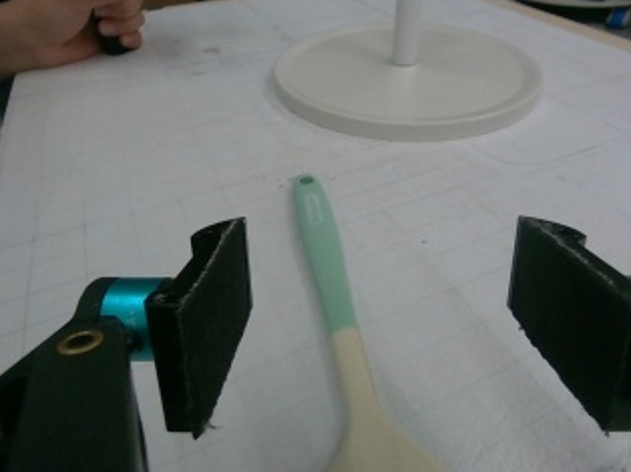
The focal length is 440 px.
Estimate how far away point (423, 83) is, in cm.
32.5
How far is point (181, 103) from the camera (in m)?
0.330
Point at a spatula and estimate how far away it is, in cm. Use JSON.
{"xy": [374, 448], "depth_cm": 13.6}
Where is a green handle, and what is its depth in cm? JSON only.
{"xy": [316, 221], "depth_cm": 22.0}
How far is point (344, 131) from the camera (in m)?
0.290
